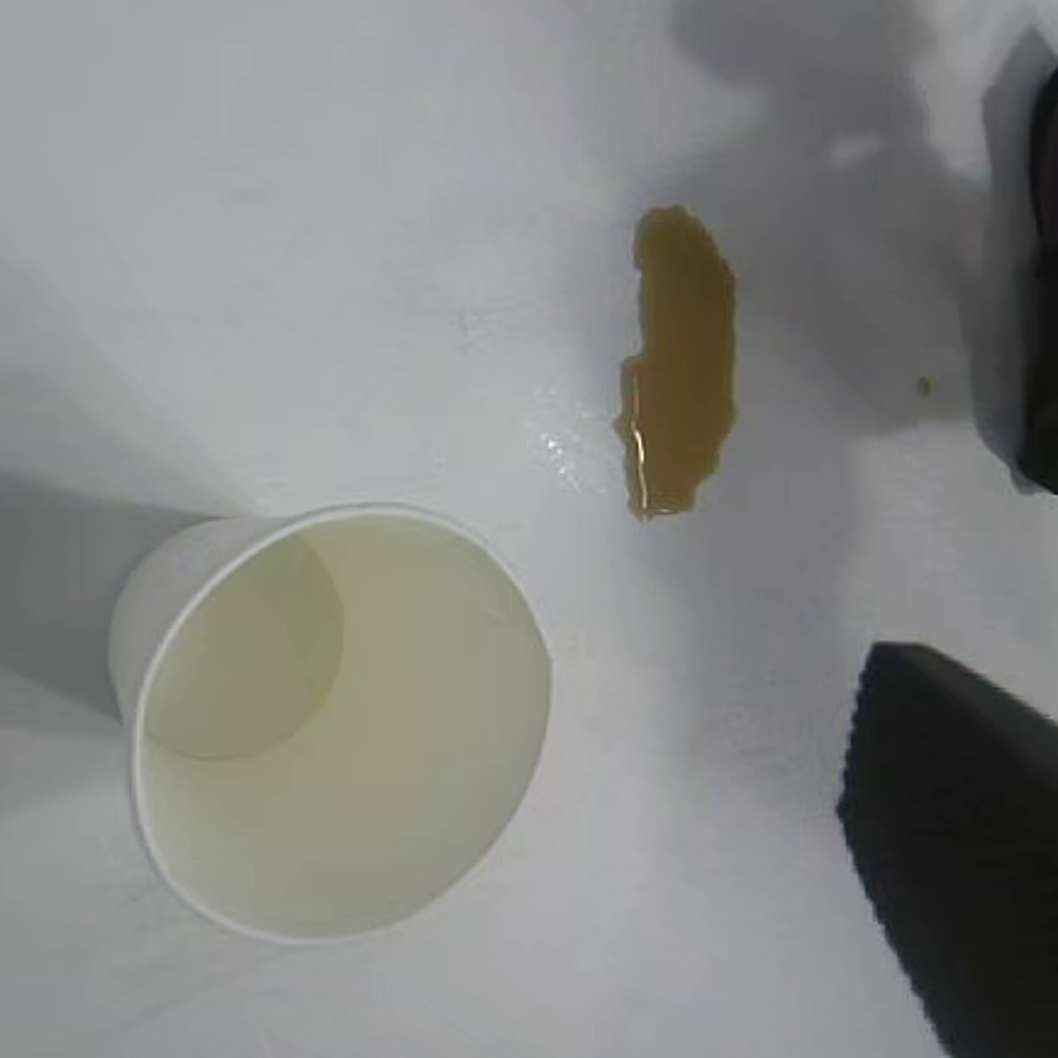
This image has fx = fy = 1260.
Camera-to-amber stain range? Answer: Roughly 309 mm
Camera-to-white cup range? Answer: Roughly 272 mm
